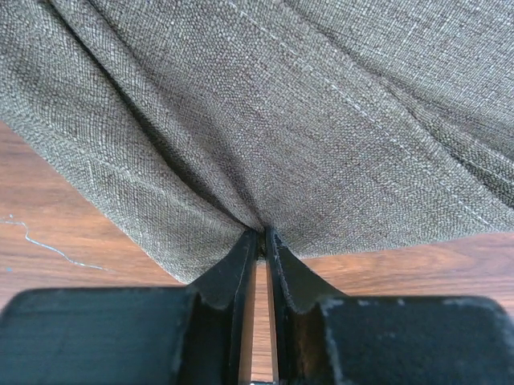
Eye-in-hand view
To be level with the cloth near [345, 124], the gripper must still advance 0.7 centimetres.
Centering the tool tip on the cloth near [345, 124] calls for a sideways translation of 3.0 centimetres right.
